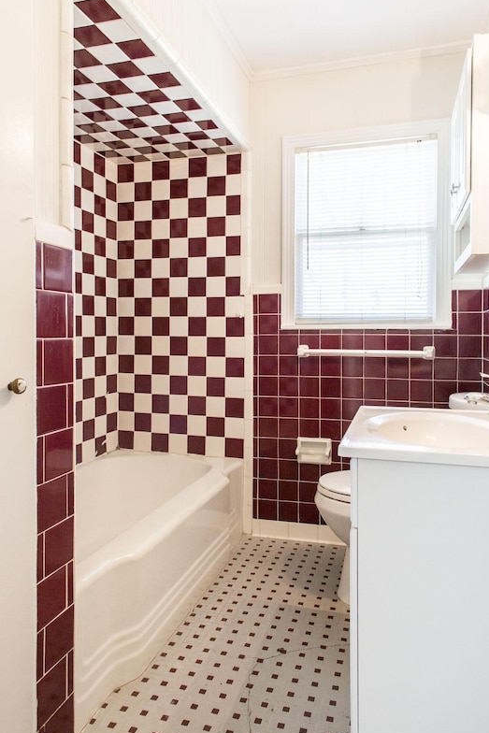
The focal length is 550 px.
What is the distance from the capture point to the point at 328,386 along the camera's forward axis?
9.34ft

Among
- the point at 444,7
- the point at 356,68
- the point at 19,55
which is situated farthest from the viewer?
the point at 356,68

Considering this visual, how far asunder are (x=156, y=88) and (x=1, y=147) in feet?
4.05

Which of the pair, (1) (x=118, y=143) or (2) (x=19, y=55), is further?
(1) (x=118, y=143)

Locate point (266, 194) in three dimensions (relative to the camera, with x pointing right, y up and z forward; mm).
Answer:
(120, 923, 2921)

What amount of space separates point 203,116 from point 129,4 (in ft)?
2.75

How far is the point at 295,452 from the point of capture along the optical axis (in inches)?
114

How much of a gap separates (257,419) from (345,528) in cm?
86

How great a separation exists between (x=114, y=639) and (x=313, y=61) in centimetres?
272

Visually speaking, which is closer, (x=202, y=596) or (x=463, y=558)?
(x=463, y=558)

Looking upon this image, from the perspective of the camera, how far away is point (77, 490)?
258cm

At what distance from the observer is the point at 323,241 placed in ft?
9.36

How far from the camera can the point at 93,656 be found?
63.2 inches

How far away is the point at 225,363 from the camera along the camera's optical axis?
9.72 ft

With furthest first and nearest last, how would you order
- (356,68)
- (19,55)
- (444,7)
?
1. (356,68)
2. (444,7)
3. (19,55)

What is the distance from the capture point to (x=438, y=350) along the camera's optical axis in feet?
8.81

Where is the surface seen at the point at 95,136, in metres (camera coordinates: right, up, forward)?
(-0.73, 1.13, 2.64)

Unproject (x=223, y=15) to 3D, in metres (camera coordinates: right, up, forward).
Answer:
(-0.09, 1.54, 2.36)

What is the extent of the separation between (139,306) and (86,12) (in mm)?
1608

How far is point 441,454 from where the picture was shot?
1228 mm

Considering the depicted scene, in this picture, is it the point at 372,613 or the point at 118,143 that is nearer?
the point at 372,613

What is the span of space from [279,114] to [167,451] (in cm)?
192

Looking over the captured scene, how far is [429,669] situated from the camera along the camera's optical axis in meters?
1.27
